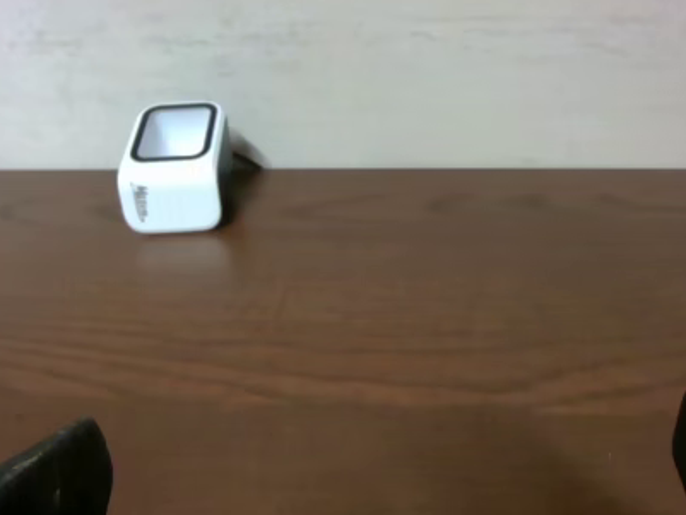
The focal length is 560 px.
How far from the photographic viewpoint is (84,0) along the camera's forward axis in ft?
1.84

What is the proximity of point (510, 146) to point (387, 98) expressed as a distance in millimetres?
139

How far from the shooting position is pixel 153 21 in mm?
560

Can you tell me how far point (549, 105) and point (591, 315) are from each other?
0.851ft

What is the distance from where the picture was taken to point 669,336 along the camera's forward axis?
1.151ft

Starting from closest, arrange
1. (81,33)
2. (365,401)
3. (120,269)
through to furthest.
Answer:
1. (365,401)
2. (120,269)
3. (81,33)

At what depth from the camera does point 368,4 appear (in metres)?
0.52

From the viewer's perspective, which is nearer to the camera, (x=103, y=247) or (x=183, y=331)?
(x=183, y=331)

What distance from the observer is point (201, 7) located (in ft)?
1.79

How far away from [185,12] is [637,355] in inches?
19.75

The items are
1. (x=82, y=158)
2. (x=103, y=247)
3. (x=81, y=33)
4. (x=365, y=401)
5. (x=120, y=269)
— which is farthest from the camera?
(x=82, y=158)

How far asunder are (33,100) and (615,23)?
60.7cm

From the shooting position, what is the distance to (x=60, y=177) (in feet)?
2.12

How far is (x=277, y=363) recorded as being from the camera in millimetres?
357

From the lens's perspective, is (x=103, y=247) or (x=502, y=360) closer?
(x=502, y=360)

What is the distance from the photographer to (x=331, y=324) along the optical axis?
38.5 cm

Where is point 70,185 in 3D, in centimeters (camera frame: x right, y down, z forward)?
(-29.5, -7.8, 62.1)

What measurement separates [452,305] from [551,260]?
0.334 ft

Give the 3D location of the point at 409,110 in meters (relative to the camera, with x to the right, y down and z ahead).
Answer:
(0.070, -0.152, 0.569)

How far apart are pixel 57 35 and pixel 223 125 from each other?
0.22 metres

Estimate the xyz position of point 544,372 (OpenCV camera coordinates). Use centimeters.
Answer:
(12.4, 7.0, 33.2)

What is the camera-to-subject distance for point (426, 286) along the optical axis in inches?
16.38
